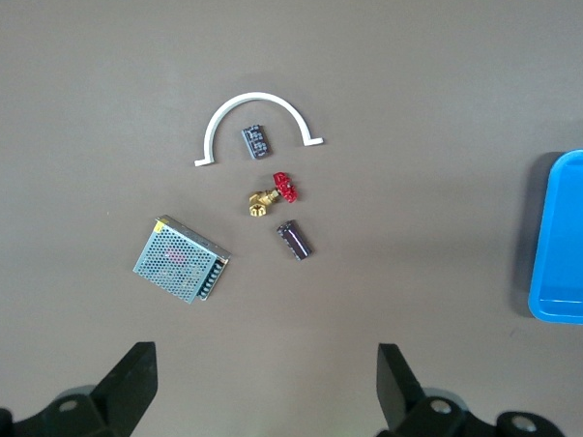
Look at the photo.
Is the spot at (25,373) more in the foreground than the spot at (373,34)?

nope

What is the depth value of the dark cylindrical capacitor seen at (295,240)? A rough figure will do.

0.59 meters

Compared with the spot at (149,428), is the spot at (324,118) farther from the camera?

nope

